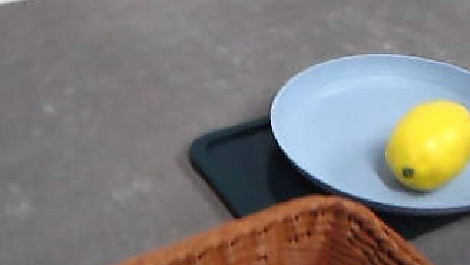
Measure the straight-line distance from the tray at 238,158 to the lemon at 433,141.
a) 49 millimeters
b) 148 millimeters
c) 258 millimeters
d) 85 millimeters
Answer:
b
depth from camera for the plate at 334,115
a) 1061 millimeters
b) 289 millimeters
c) 553 millimeters
d) 2035 millimeters
Answer:
c
Estimate the camera's range to the lemon at 433,141.
a) 828 millimeters
b) 1523 millimeters
c) 450 millimeters
d) 245 millimeters
Answer:
c
In this image, is the lemon at 433,141 narrower than 140 millimeters?
a) No
b) Yes
Answer:
b
Guess how far the tray at 238,158 is from the lens.
a) 510 millimeters
b) 259 millimeters
c) 1005 millimeters
d) 132 millimeters
Answer:
a
